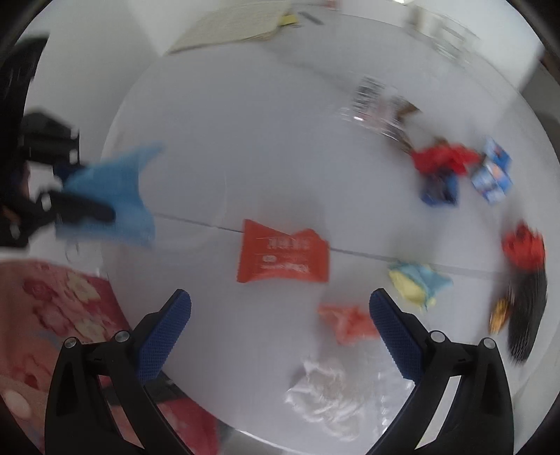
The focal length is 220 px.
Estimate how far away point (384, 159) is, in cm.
21.8
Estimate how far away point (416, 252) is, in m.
0.187
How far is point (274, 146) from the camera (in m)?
0.238
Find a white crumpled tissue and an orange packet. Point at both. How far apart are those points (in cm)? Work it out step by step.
White crumpled tissue: at (325, 395), depth ≈ 12.9 cm
Orange packet: at (283, 257), depth ≈ 18.5 cm
Difference across the image ≈ 11.0 cm
Depth difference = 18.5 - 12.9 = 5.6 cm
Distance = sqrt(difference across the image^2 + depth difference^2) = sqrt(11.0^2 + 5.6^2) = 12.3 cm
